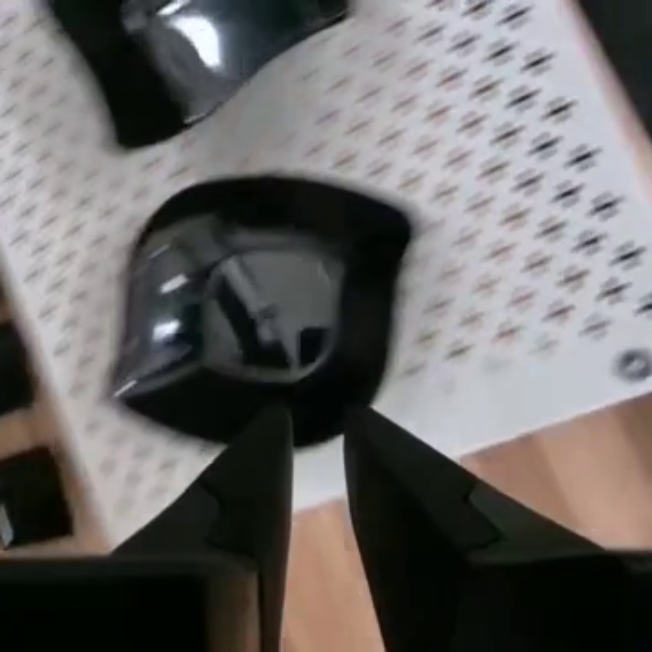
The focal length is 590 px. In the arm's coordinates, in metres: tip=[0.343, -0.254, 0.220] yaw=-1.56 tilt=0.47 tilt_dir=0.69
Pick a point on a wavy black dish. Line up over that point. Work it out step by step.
Wavy black dish: at (267, 254)
Spot straight below the gripper: (382, 389)
Error right in the picture ≈ -0.031 m
Error up in the picture ≈ 0.041 m
Picture right, in the arm's axes = (cos(yaw), sin(yaw)) = (cos(-1.56), sin(-1.56)) = (0.011, -1.000)
Picture up, in the arm's axes = (-sin(yaw), cos(yaw)) = (1.000, 0.011)
Move = error right · picture right + error up · picture up = -0.031 · (0.011, -1.000) + 0.041 · (1.000, 0.011) = (0.041, 0.031) m
New position = tip + move = (0.343, -0.254) + (0.041, 0.031) = (0.384, -0.223) m
Distance to move = √(0.041² + 0.031²) = 0.051 m
Already lined up (within 0.02 m)? 0.051 ≥ 0.02, so no
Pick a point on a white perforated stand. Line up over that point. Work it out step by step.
White perforated stand: at (435, 107)
Spot straight below the gripper: (382, 389)
Error right in the picture ≈ 0.016 m
Error up in the picture ≈ 0.089 m
Picture right, in the arm's axes = (cos(yaw), sin(yaw)) = (cos(-1.56), sin(-1.56)) = (0.011, -1.000)
Picture up, in the arm's axes = (-sin(yaw), cos(yaw)) = (1.000, 0.011)
Move = error right · picture right + error up · picture up = 0.016 · (0.011, -1.000) + 0.089 · (1.000, 0.011) = (0.089, -0.015) m
New position = tip + move = (0.343, -0.254) + (0.089, -0.015) = (0.432, -0.269) m
Distance to move = √(0.089² + (-0.015)²) = 0.090 m
Already lined up (within 0.02 m)? 0.090 ≥ 0.02, so no
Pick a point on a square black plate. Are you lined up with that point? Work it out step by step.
Square black plate: at (22, 479)
Spot straight below the gripper: (382, 389)
Error right in the picture ≈ -0.259 m
Error up in the picture ≈ -0.082 m
Picture right, in the arm's axes = (cos(yaw), sin(yaw)) = (cos(-1.56), sin(-1.56)) = (0.011, -1.000)
Picture up, in the arm's axes = (-sin(yaw), cos(yaw)) = (1.000, 0.011)
Move = error right · picture right + error up · picture up = -0.259 · (0.011, -1.000) + (-0.082) · (1.000, 0.011) = (-0.085, 0.258) m
New position = tip + move = (0.343, -0.254) + (-0.085, 0.258) = (0.258, 0.004) m
Distance to move = √((-0.085)² + 0.258²) = 0.272 m
Lined up (within 0.02 m)? 0.272 ≥ 0.02, so no
